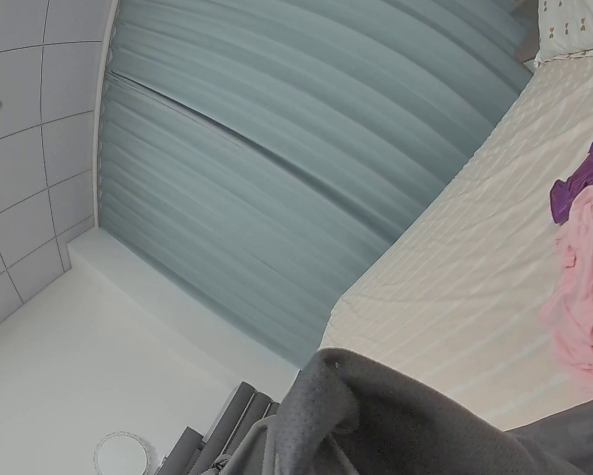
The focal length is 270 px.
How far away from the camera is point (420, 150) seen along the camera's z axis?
4.640 ft

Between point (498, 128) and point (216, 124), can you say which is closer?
point (498, 128)

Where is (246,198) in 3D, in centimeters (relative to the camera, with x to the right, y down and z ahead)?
(-36.0, -28.5, 193.6)

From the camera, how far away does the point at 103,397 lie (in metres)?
1.856

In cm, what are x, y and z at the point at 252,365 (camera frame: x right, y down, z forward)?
(-42.5, 125.1, 244.4)

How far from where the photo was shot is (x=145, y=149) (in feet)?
6.667

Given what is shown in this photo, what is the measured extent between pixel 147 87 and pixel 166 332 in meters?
2.176

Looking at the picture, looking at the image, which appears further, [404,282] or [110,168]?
[110,168]

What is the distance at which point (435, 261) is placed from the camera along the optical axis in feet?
2.749

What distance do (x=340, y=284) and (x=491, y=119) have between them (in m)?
1.435

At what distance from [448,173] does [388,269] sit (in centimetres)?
69.5

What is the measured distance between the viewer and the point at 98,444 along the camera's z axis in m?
1.551

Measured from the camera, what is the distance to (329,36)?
129.9cm

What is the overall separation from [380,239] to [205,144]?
1.361 meters

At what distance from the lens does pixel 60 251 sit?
2324 mm

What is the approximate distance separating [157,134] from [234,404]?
2.384 m

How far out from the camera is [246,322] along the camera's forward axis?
2.602 m

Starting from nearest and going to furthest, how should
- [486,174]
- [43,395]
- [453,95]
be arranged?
[486,174], [453,95], [43,395]

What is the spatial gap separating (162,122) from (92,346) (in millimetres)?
2206

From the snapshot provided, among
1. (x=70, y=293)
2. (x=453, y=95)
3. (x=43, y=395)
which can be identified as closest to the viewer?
(x=453, y=95)

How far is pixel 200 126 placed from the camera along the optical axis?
1.791 metres

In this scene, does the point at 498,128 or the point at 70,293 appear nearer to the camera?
the point at 498,128

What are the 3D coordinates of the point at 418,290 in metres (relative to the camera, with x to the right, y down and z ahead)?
(0.394, 0.161, 0.820)
